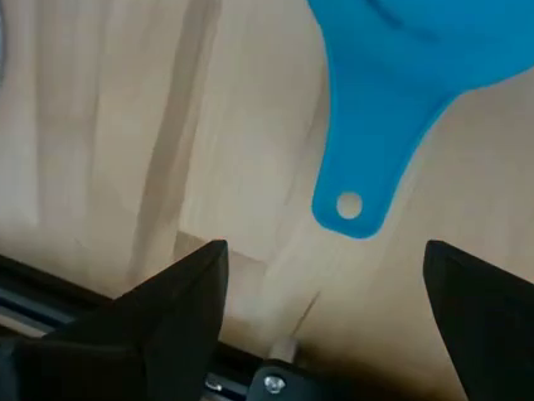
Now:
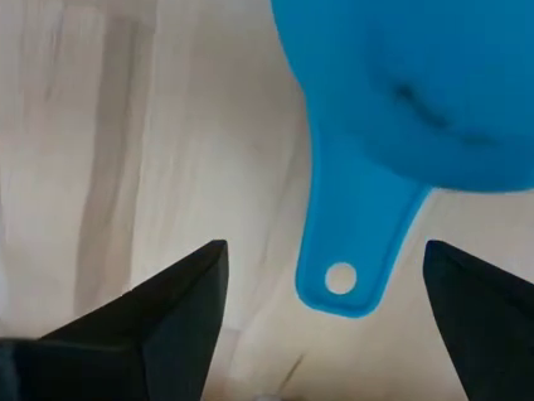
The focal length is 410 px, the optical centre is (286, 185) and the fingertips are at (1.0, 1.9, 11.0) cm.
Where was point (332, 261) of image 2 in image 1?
[343, 189]
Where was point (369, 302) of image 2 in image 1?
[374, 223]
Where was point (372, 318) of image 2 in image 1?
[376, 239]
